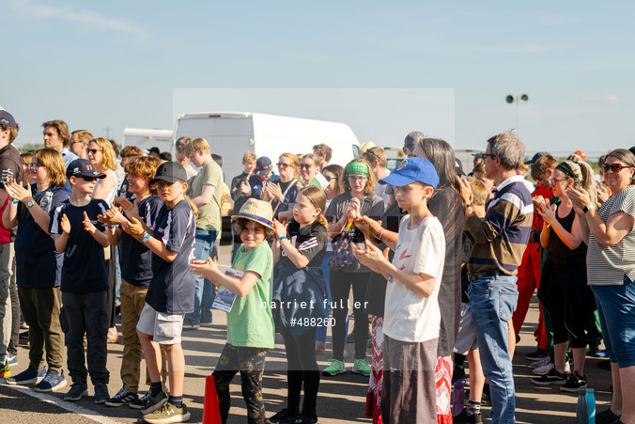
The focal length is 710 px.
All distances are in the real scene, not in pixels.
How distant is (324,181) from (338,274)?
6.87ft

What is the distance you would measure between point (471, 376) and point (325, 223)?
1.60m

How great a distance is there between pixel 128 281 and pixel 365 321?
7.97 feet

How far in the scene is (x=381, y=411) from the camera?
395 centimetres

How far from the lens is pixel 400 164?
13.0 ft

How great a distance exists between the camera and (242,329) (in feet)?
15.0

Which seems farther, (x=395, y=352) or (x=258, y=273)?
(x=258, y=273)

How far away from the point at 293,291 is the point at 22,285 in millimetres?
2674

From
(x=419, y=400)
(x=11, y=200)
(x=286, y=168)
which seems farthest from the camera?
(x=286, y=168)

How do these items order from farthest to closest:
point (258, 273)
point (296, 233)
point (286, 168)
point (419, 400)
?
point (286, 168) > point (296, 233) > point (258, 273) > point (419, 400)

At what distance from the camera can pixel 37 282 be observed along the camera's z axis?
6.31 m

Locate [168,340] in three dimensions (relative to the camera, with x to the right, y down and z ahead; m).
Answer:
(-1.13, 0.98, 5.37)

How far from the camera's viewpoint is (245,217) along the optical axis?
15.0 feet

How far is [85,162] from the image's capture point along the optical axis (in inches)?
235

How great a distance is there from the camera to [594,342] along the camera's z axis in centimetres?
781

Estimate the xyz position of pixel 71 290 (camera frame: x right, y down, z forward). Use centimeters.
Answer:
(-206, 66, 596)

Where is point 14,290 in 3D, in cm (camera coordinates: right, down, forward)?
(-323, 83, 755)

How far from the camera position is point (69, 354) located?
6.04 m

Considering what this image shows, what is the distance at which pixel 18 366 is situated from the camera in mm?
7093

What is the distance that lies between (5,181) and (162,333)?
2139 millimetres

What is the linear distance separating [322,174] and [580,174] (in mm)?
4244

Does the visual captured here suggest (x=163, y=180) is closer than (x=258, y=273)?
No

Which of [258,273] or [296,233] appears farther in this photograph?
[296,233]
